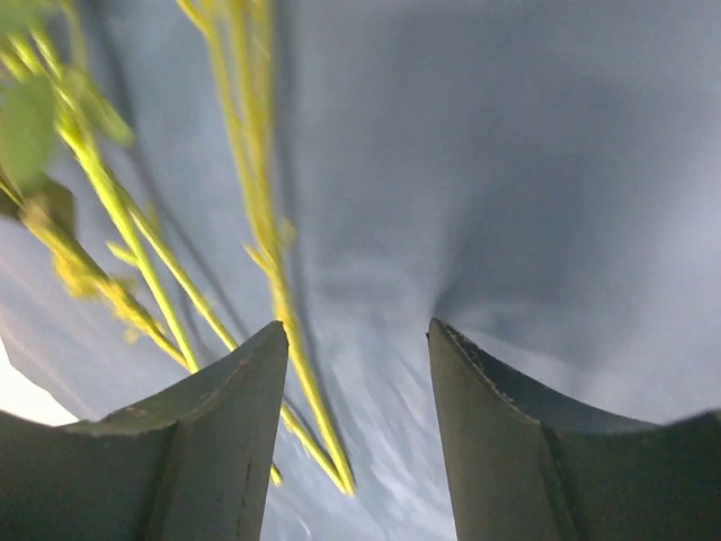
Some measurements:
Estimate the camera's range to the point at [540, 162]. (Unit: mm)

113

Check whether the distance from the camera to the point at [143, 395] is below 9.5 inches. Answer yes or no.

No

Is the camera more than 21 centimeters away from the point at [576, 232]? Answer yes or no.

No

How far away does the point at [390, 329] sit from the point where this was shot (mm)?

170

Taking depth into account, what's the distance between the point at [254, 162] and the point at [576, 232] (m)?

0.107

